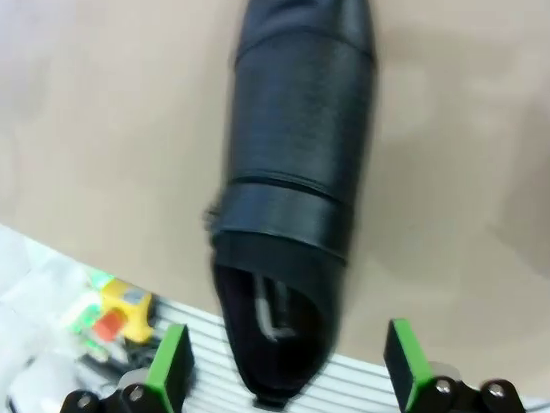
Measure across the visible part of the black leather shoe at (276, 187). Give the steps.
Actual span: about 6.3 cm
Endpoints: (226, 180), (355, 199)
Span in pixels = sqrt((355 - 226)^2 + (199 - 180)^2) = 130 px
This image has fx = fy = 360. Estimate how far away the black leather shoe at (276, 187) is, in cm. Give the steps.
Distance = focal length * actual span / span in pixels = 360 * 6.3 / 130 = 17.4 cm
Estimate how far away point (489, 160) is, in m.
0.199
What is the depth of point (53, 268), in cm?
51.7
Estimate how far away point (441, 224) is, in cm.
22.6
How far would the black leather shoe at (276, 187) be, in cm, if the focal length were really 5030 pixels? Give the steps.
Distance = focal length * actual span / span in pixels = 5030 * 6.3 / 130 = 243.8 cm
